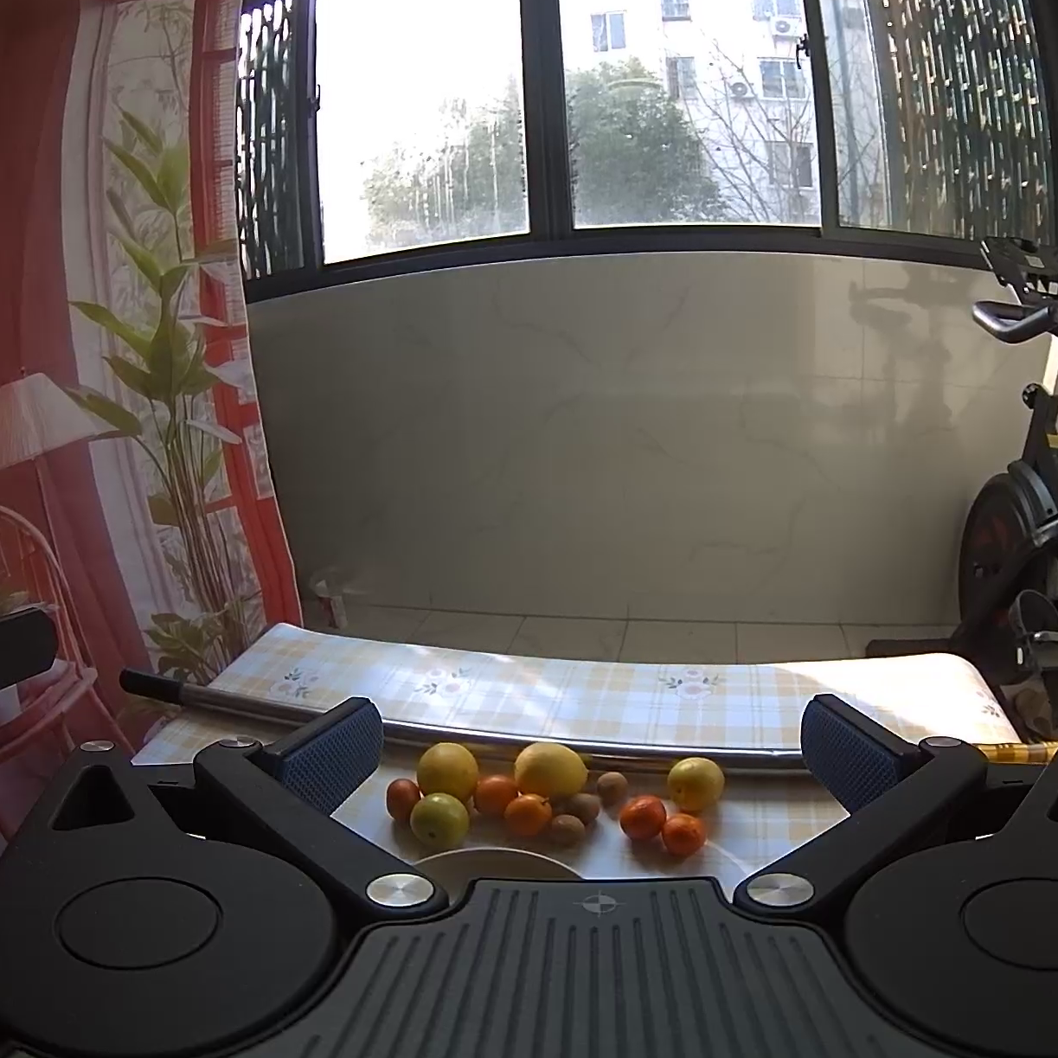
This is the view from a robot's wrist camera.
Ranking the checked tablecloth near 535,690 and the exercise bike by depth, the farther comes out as the exercise bike.
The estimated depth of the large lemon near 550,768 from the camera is 52cm.
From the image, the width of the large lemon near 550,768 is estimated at 6cm.
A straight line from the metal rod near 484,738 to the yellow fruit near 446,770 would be 7cm long.
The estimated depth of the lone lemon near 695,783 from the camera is 51cm.
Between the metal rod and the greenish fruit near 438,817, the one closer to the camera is the greenish fruit.
